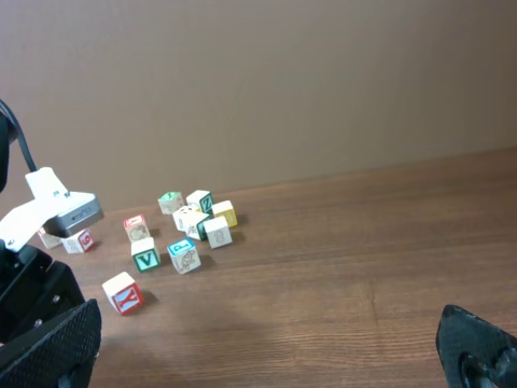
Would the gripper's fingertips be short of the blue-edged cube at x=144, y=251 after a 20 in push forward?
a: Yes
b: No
b
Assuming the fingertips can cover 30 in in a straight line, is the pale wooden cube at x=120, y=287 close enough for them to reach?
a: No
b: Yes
b
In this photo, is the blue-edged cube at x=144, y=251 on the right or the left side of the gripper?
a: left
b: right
a
